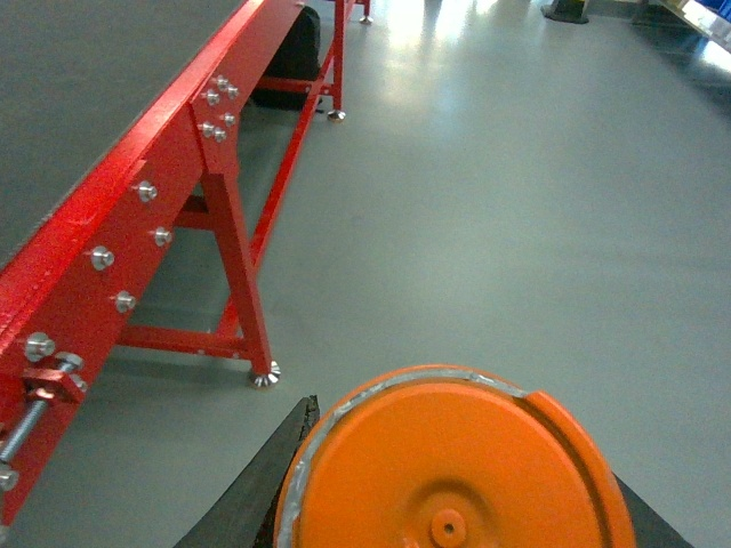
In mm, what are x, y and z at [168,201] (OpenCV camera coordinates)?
(-214, -86, 476)

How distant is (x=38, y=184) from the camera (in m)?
0.388

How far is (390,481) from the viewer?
0.062 m

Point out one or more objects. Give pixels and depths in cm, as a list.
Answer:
- orange cap (457, 468): 6.2 cm

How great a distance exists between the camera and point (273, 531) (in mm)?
65

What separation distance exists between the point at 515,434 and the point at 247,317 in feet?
3.072

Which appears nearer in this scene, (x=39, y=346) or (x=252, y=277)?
(x=39, y=346)

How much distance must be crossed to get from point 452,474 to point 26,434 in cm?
33.6

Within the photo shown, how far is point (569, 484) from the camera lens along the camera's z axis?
6.2 centimetres

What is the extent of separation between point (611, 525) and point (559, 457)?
10mm

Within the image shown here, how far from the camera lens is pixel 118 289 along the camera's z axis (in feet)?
1.285

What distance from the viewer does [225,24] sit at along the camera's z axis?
0.685m

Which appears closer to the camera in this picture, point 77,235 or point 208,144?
point 77,235

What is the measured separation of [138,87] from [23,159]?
0.165m

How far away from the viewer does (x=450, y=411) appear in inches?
2.54

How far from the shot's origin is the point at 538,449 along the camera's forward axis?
2.49 inches

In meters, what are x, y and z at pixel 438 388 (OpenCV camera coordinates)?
(0.009, 0.015, 0.066)

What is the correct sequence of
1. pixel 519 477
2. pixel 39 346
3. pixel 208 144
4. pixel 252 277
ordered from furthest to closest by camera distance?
pixel 252 277 > pixel 208 144 > pixel 39 346 > pixel 519 477
